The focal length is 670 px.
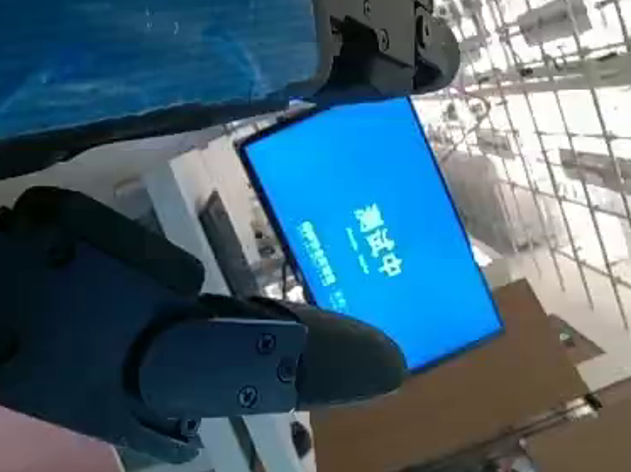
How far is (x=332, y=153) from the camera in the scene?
1271 millimetres

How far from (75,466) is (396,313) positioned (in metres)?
1.040

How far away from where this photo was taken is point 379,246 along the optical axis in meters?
1.314

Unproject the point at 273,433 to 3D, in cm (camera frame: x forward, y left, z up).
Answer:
(117.2, 7.3, -34.4)

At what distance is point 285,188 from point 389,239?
0.232 metres

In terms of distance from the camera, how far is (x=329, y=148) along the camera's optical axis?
4.161 ft

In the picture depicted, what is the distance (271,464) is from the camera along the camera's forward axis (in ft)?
3.861

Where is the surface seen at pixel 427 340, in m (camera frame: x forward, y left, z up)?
(1.339, -0.225, -0.210)

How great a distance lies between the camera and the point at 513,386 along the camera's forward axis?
143.35 inches

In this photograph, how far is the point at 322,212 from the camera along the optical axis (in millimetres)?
1288

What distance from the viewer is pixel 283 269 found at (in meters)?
1.354

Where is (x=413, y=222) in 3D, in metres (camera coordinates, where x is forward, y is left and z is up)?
(1.318, -0.195, 0.028)

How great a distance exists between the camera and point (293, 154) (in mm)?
1261

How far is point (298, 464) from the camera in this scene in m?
1.233
